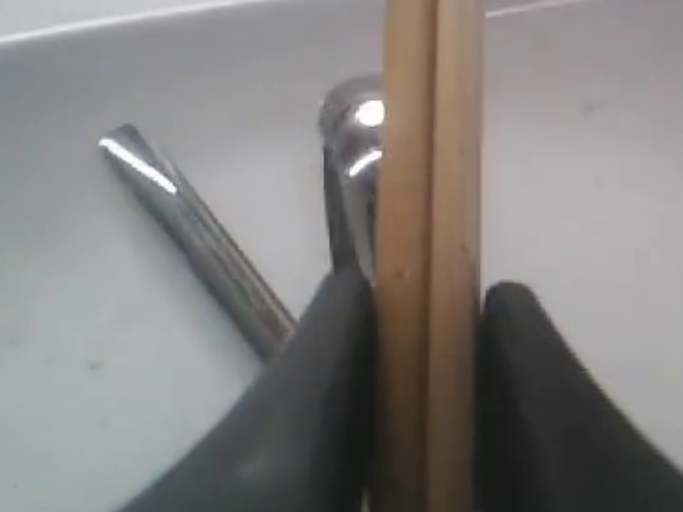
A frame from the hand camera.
Compute the depth of the steel handle near (x=201, y=235) in camera coordinates. I need it in cm. Number only.

20.7

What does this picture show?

A dark two-fingered gripper holds a pair of light wooden sticks above a pale surface where shiny metal objects are lying.

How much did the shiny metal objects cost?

Can't tell from the photo.

How far into the scene is the point near (x=432, y=23), counting from the camera? I need it in cm. Number only.

11.8

Not the pixel distance, the real one: how far is the point near (x=646, y=172) from the steel handle near (x=201, y=235)? I need it in cm. Number only.

10.9

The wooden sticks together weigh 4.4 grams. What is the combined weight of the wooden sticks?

4.4 grams

In this picture, how far from the camera is the point near (x=646, y=172)? I need it in cm. Number only.

22.4

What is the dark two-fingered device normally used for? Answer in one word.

Gripping

